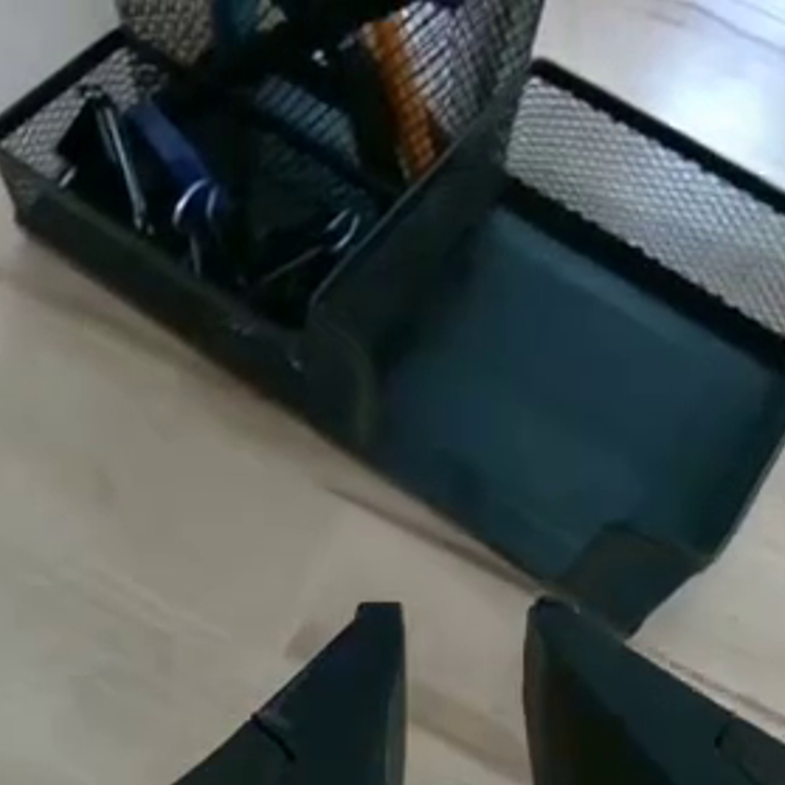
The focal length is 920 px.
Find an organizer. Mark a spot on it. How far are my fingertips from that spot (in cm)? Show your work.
Where the fingertips would meet: at (483, 655), depth ≈ 10.9 cm
Organizer: at (558, 347), depth ≈ 26.2 cm
Ahead = object depth − fingertip depth = 26.2 − 10.9 = 15.3 cm
Right of the fingertips ≈ 3.6 cm
Down from the fingertips ≈ -6.2 cm
Distance = √(ahead² + right² + down²) = √(15.3² + 3.6² + (-6.2)²) = 16.9 cm
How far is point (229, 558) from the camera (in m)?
0.230
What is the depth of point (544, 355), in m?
0.261
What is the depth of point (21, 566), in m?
0.225
